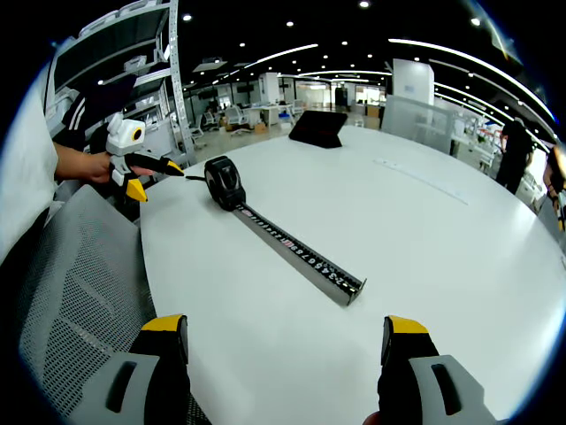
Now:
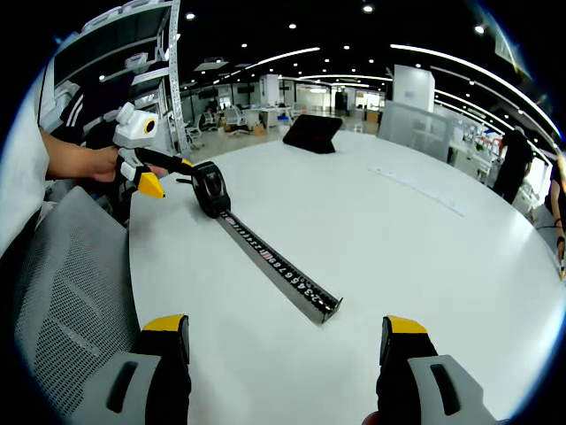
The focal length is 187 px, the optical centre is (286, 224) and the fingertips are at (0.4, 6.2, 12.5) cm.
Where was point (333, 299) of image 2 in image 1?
[357, 281]
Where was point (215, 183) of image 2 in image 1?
[230, 177]
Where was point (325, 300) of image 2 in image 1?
[350, 282]
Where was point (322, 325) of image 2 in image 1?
[347, 306]
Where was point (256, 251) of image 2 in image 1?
[276, 239]
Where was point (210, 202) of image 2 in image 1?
[225, 195]
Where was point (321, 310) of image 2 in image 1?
[346, 292]
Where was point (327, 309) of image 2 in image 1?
[352, 291]
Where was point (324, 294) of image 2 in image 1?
[348, 277]
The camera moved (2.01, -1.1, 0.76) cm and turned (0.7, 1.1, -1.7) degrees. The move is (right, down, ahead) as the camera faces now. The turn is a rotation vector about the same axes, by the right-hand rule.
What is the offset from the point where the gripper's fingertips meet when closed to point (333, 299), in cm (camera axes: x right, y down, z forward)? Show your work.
Same point in image 1: (357, 281)
Lens distortion: too large to triangulate
Depth ≈ 16.6 cm
Right of the camera ≈ 4.6 cm
Down from the camera ≈ 7.2 cm
Offset = (right, down, depth) - fingertips = (4.6, 7.2, 16.6) - (0.4, 6.2, 12.5) = (4.2, 1.0, 4.1) cm
Would the fingertips close on that exact spot? no
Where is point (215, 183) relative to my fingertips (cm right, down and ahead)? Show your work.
Same point in image 1: (230, 177)
Lens distortion: too large to triangulate
Depth ≈ 28.5 cm
Right of the camera ≈ -11.5 cm
Down from the camera ≈ -6.6 cm
Offset = (right, down, depth) - fingertips = (-11.5, -6.6, 28.5) - (0.4, 6.2, 12.5) = (-11.9, -12.8, 16.0) cm
Would the fingertips close on that exact spot? no
